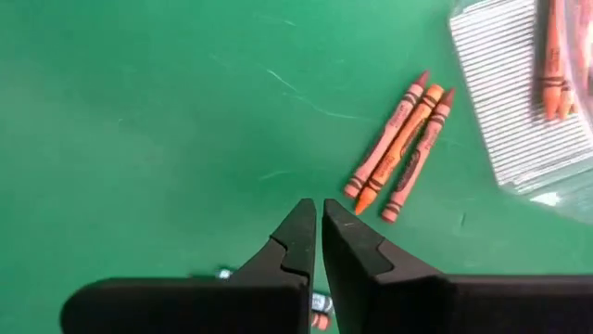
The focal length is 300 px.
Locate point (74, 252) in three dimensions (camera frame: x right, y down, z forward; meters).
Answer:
(-0.134, 0.054, 0.182)

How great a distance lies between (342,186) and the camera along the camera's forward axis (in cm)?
18.8

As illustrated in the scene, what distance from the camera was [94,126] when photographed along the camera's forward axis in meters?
0.18

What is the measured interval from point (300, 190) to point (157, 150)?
3.55 inches

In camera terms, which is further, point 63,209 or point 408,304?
point 63,209

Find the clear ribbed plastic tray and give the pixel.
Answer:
(519,102)

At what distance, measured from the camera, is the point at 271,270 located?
0.06m

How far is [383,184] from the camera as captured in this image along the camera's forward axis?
0.600ft

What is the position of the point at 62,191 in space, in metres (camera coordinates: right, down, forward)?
(-0.140, 0.017, 0.181)

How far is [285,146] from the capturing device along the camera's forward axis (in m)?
0.19

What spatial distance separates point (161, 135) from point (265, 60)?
7.8 cm

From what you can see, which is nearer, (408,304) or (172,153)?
(408,304)

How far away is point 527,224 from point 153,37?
264 millimetres

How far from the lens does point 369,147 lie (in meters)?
0.19

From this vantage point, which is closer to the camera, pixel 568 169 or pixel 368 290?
pixel 368 290

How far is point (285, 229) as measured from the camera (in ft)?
0.26

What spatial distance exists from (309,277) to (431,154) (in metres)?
0.16

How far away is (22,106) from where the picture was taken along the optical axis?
0.584ft
